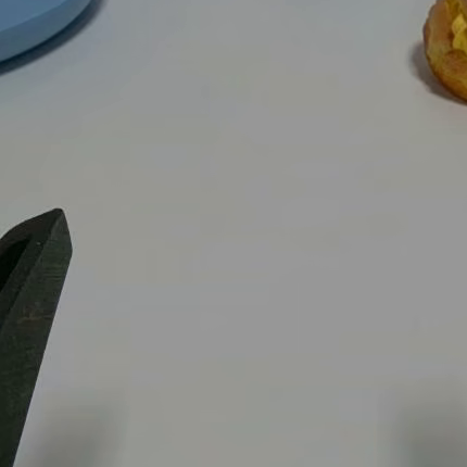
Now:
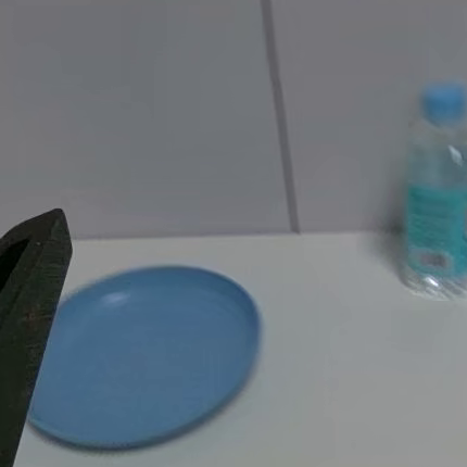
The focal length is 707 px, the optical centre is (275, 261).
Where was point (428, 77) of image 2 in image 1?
out of view
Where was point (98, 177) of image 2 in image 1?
out of view
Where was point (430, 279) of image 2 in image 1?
out of view
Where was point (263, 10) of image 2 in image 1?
out of view
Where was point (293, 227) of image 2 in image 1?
out of view
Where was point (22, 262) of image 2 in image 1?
on the gripper
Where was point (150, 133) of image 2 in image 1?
out of view
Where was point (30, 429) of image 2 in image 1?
out of view
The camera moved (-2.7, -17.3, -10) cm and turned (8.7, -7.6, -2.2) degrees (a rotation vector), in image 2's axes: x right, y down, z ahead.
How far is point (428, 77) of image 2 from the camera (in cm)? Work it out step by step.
In image 1: out of view, so can't triangulate
Depth ≈ 59.4 cm
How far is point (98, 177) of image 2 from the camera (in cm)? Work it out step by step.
In image 1: out of view, so can't triangulate
Depth ≈ 70.5 cm
